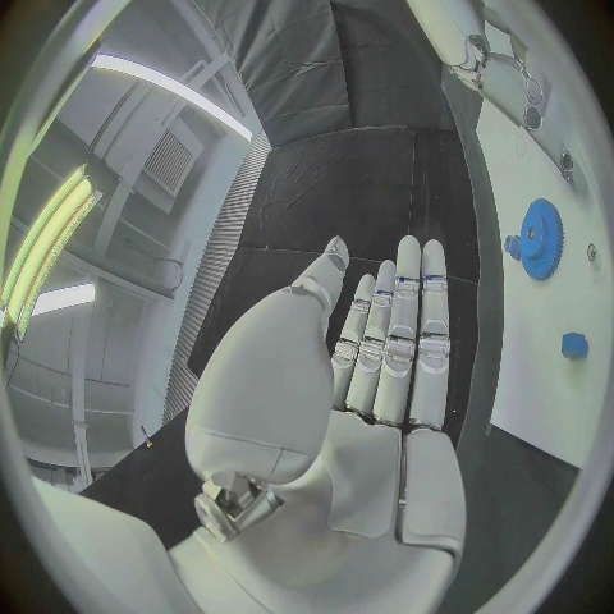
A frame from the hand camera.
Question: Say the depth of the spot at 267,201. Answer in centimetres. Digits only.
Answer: 110

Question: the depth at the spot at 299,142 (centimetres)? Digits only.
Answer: 112

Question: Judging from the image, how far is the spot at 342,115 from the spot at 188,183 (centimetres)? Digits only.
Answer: 166

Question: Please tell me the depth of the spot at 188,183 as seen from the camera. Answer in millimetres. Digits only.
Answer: 1450

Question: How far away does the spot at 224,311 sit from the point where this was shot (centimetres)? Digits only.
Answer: 101

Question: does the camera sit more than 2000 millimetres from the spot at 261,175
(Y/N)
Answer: N

